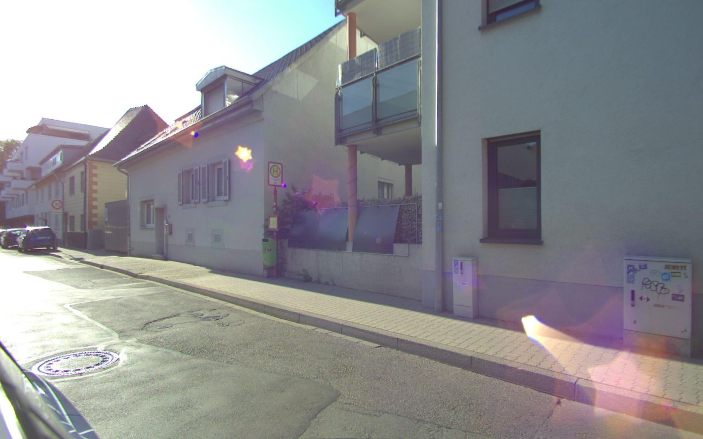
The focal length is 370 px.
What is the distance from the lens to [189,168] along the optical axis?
44.7 ft

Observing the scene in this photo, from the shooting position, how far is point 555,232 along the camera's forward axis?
4.97 metres

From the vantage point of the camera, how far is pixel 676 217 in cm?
417

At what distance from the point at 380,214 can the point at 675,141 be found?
4697 mm

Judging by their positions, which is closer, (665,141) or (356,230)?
(665,141)

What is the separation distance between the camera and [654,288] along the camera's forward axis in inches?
159

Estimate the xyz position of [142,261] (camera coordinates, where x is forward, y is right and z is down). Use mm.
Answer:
(14419, -8023, 1649)

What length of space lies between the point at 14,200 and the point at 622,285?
253 feet

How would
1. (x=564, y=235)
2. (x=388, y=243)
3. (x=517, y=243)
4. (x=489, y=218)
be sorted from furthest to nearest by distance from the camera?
1. (x=388, y=243)
2. (x=489, y=218)
3. (x=517, y=243)
4. (x=564, y=235)

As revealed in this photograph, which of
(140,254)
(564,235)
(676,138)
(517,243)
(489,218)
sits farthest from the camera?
(140,254)

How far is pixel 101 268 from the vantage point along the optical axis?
13448 mm

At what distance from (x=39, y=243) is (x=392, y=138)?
26744 millimetres

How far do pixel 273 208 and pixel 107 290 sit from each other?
4299mm

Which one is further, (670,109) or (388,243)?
(388,243)

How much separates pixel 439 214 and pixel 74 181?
31230 millimetres

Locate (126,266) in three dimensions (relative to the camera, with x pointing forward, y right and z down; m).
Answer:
(12.71, -7.63, 1.64)

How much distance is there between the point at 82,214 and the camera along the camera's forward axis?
83.4ft

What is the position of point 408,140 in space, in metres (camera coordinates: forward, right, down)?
(8.12, 1.39, -1.68)

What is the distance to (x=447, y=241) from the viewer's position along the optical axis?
19.7ft

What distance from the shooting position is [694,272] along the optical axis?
3.82 meters

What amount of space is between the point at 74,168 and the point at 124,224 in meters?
11.2

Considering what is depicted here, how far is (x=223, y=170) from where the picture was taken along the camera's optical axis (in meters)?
11.4
